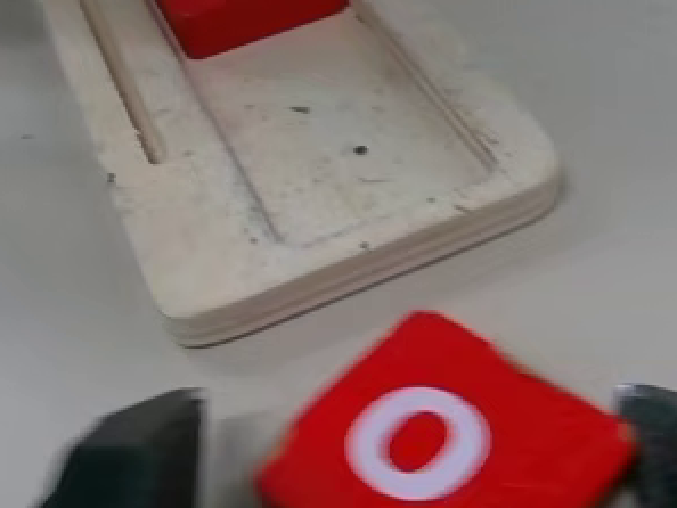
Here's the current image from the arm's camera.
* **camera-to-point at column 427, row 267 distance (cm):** 13
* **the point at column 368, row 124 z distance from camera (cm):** 15
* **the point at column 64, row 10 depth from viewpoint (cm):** 18
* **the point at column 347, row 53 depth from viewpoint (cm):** 16
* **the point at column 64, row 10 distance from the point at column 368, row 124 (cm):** 7
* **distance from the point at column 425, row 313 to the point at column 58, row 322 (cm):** 5
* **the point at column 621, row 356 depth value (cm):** 11
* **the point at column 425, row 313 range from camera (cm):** 11
